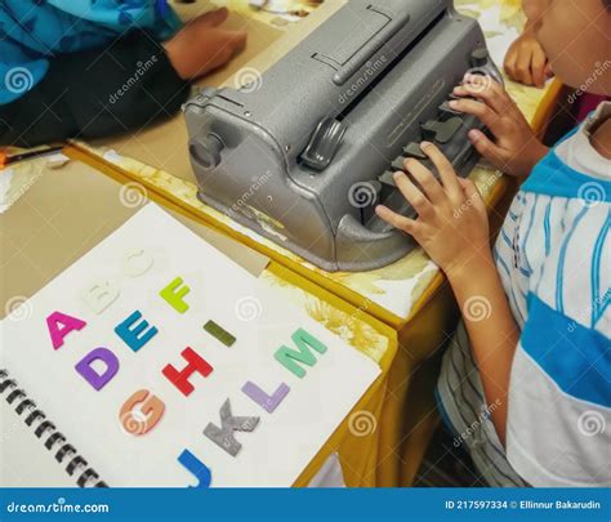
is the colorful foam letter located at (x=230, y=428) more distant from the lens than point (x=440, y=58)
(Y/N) N
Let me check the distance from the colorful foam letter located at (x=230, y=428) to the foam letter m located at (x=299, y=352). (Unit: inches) 3.1
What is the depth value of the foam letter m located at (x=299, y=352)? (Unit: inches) 25.3
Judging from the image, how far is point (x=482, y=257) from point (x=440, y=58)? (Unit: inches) 7.1
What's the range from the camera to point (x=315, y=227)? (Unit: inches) 26.2
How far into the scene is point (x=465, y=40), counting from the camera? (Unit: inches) 29.9
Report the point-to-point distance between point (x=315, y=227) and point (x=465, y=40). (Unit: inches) 9.3
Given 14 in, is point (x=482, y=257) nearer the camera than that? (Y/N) N
